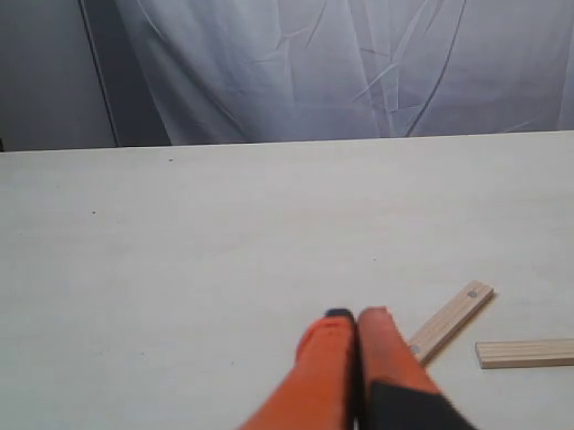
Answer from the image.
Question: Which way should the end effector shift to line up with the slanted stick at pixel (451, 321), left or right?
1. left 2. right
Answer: 2. right

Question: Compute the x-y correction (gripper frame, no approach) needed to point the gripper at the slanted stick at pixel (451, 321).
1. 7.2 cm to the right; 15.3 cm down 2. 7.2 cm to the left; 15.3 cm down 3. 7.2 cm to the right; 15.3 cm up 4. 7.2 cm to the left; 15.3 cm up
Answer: 1. 7.2 cm to the right; 15.3 cm down

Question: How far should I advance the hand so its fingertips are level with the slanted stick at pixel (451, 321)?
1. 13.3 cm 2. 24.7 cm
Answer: 2. 24.7 cm

